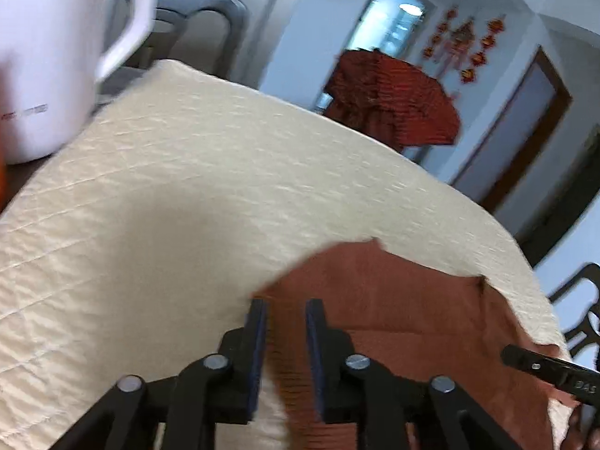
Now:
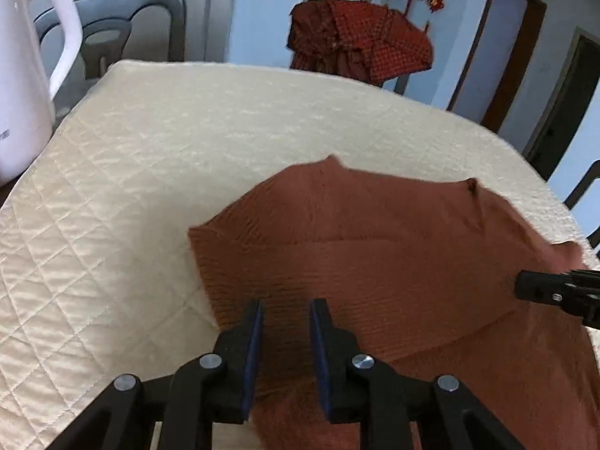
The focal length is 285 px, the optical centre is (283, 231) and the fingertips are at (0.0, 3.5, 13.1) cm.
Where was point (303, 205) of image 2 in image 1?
[346, 281]
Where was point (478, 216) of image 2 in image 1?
[481, 313]
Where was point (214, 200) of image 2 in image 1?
[262, 259]
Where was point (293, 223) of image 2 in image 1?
[333, 295]
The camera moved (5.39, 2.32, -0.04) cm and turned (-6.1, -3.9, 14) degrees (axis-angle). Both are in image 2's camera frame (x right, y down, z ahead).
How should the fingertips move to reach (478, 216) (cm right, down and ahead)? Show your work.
Same point in image 1: (481, 313)
Lens distortion: too large to triangulate
Depth: about 24.3 cm
Right of the camera: about 20.1 cm
Down from the camera: about -1.5 cm
Offset = (right, down, depth) - fingertips = (20.1, -1.5, 24.3) - (0.0, 3.5, 13.1) = (20.1, -5.0, 11.2) cm
Between the fingers? no
